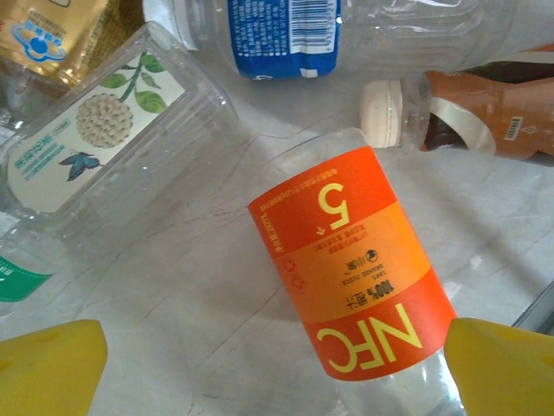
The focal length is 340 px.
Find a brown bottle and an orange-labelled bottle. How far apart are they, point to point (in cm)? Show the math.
Brown bottle: pixel (485, 113), depth ≈ 14.2 cm
Orange-labelled bottle: pixel (355, 277), depth ≈ 11.7 cm
Offset in the image plane ≈ 8.9 cm
Depth offset = 14.2 - 11.7 = 2.5 cm
Straight-line distance = √(offset in the image plane² + depth offset²) = √(8.9² + 2.5²) = 9.2 cm
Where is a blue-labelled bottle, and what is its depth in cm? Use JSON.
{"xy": [286, 29], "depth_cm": 14.0}
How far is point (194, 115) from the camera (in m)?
0.136
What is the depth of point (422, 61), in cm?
18.8
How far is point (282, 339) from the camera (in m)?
0.171
